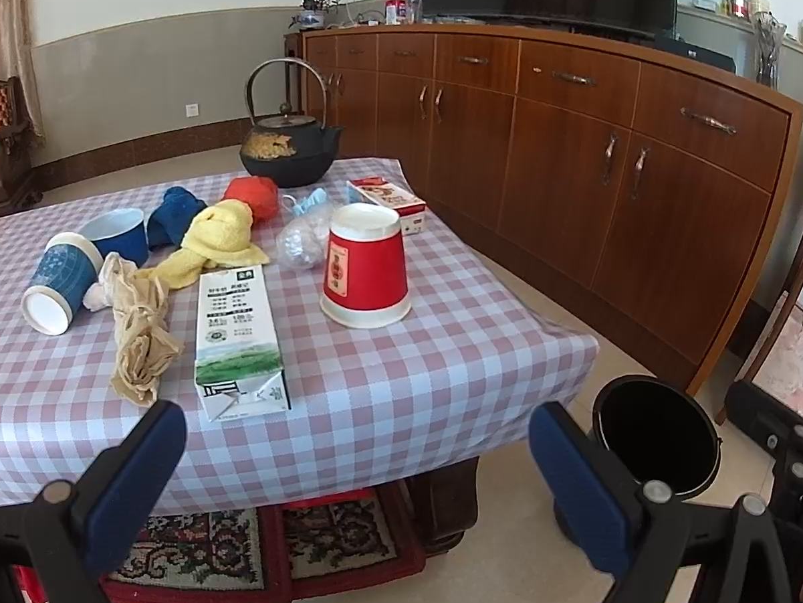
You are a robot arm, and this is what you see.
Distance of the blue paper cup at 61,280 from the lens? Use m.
~0.298 metres
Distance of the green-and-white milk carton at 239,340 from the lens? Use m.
~0.248 metres
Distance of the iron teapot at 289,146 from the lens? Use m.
~0.536 metres
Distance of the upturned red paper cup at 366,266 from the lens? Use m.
~0.296 metres
